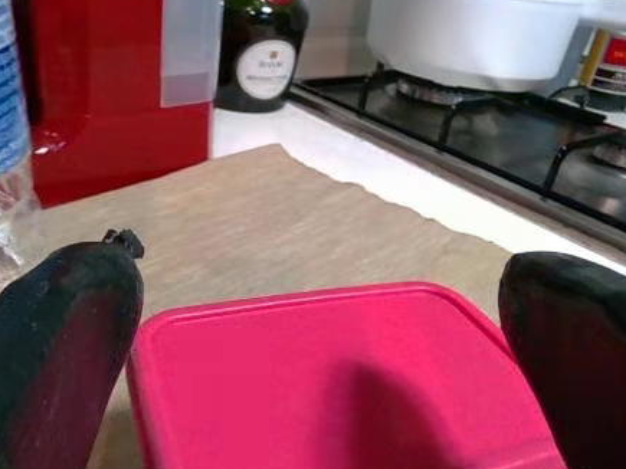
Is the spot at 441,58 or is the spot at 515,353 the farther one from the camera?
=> the spot at 441,58
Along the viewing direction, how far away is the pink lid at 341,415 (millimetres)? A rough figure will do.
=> 117 millimetres
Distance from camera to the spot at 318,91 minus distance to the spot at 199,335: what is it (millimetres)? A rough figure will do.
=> 442 millimetres
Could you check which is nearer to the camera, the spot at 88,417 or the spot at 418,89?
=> the spot at 88,417
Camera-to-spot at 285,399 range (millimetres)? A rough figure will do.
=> 120 millimetres
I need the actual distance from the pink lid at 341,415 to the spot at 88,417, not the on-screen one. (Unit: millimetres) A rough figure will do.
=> 55 millimetres
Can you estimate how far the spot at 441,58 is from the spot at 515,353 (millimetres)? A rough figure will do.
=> 448 millimetres
